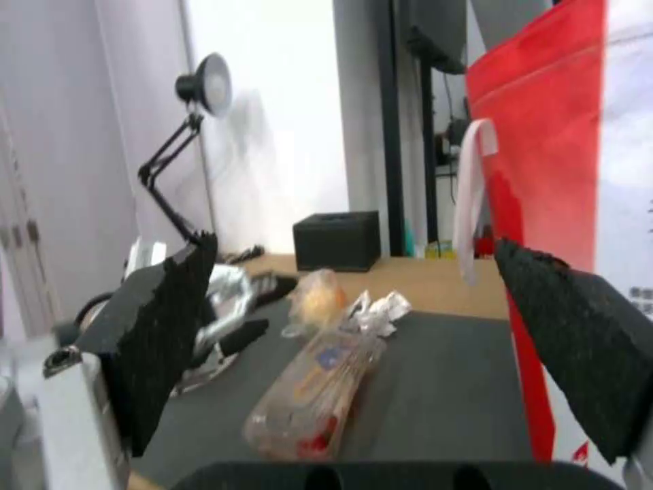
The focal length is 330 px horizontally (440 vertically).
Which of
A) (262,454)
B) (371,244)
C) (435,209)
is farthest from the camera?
(435,209)

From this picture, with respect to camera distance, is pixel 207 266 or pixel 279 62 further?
pixel 279 62

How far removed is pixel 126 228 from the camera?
4.256 ft

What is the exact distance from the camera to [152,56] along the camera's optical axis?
3.759ft

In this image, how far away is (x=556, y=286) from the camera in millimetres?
94

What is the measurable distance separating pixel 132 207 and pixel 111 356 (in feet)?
4.822

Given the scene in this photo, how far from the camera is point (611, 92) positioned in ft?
0.583

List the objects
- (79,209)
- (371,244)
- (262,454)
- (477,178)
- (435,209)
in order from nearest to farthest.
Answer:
(477,178), (262,454), (371,244), (79,209), (435,209)

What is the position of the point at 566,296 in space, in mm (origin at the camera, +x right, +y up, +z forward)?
(66, -11, 91)

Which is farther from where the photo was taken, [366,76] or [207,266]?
[366,76]

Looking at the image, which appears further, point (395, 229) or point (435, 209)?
point (435, 209)

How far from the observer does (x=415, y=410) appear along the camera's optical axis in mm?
422

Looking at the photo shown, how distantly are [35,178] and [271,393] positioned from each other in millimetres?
1047

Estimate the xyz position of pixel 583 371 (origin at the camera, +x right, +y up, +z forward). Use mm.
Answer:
(65, -24, 84)

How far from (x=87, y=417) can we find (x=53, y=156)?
4.317ft

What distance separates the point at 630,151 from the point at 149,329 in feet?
0.777

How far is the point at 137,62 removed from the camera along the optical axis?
1.182 meters

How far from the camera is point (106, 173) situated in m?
1.228

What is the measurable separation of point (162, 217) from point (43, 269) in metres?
0.387

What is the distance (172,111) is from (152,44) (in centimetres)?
17.9

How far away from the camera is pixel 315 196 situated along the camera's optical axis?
0.991m

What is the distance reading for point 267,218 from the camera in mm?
1094

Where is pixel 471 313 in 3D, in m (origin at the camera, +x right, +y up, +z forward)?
(0.264, -0.095, 0.606)
